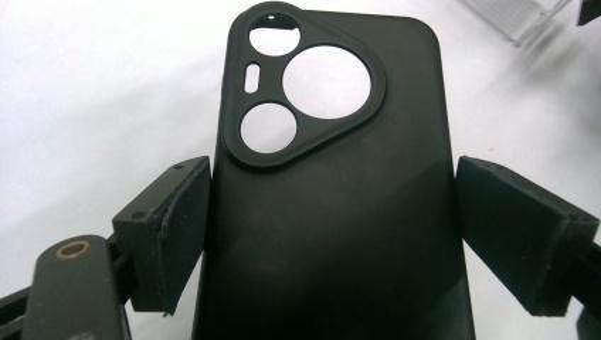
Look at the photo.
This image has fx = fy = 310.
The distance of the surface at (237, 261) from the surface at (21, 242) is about 12.2 cm.
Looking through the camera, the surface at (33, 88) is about 16.7 cm away.
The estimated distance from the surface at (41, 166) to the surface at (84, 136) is 2.4 cm.
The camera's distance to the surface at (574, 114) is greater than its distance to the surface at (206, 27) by 5.9 cm.
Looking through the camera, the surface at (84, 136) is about 16.3 cm away.
